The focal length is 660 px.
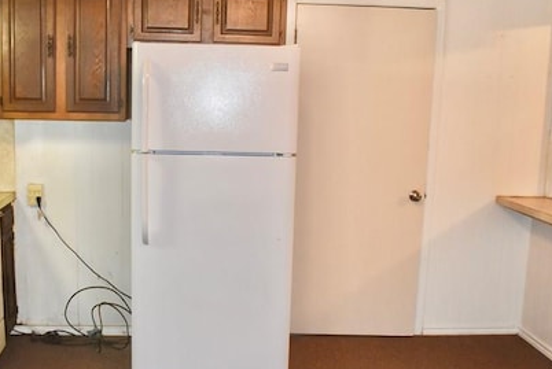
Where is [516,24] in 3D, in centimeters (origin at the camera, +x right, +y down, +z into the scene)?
(140, -93, 403)

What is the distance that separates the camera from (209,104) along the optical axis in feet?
9.88

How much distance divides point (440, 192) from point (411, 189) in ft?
0.59

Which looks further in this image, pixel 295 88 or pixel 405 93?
pixel 405 93

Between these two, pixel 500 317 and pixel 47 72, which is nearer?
pixel 47 72

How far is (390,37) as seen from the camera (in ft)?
12.9

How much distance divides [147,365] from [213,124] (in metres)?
1.20

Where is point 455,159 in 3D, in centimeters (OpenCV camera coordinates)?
(107, -15, 407)

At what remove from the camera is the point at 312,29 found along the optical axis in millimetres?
3872

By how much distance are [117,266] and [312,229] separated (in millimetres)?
1192

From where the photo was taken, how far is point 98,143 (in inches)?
150

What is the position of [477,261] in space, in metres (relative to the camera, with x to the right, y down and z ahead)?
(1.23, 0.47, 4.16)

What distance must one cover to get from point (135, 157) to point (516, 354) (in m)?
2.49

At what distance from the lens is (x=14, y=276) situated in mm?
3838

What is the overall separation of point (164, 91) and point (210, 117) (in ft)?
0.79

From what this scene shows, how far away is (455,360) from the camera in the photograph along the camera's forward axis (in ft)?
12.5

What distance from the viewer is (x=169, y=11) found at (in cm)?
347

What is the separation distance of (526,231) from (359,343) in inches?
48.7

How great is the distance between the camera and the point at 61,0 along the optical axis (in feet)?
11.2

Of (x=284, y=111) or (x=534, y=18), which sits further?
(x=534, y=18)

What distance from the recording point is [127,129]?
12.5 feet
